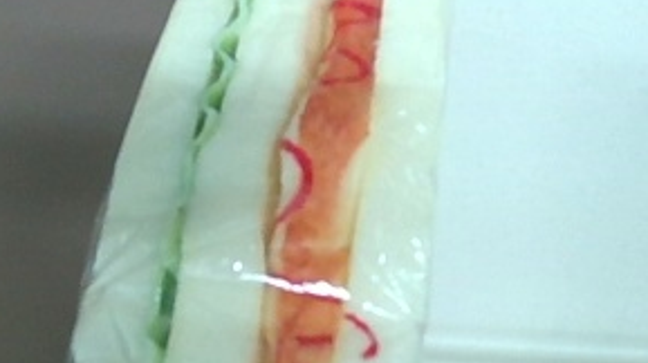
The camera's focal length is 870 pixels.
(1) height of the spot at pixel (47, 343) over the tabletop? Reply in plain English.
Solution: Measured up from the tabletop, the spot at pixel (47, 343) is at 0.0 centimetres.
